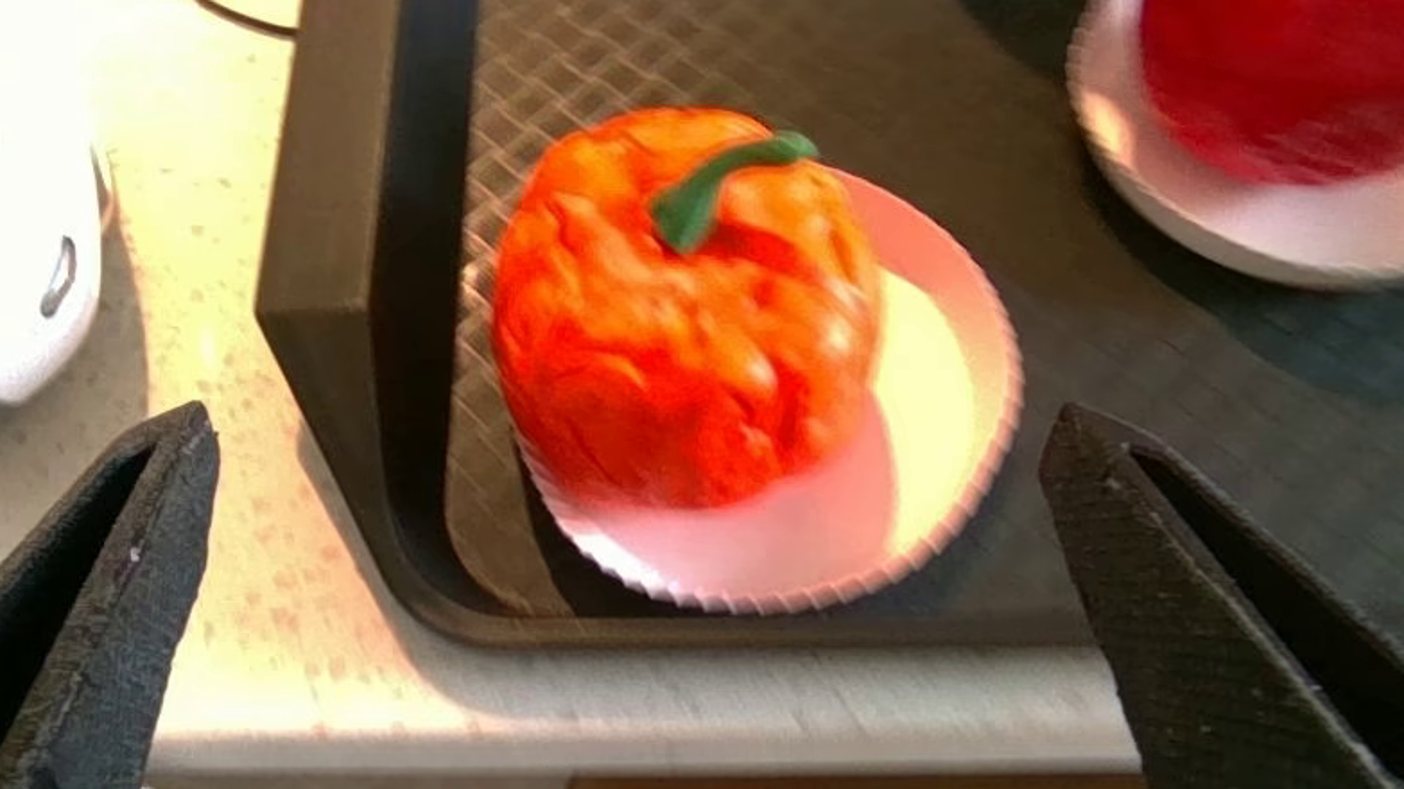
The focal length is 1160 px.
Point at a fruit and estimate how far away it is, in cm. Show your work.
Pixel: (684, 359)
Endpoints: (685, 108), (685, 506)
Size in pixels = 506 − 108 = 398 px
True size ≈ 7.3 cm
Distance from the camera = focal length × true size / size in pixels = 1160 × 7.3 / 398 = 21.3 cm
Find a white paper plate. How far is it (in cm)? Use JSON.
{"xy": [788, 553], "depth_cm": 22.4}
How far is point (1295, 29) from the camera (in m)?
0.20
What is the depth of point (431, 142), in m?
0.27
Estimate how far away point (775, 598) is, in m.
0.22
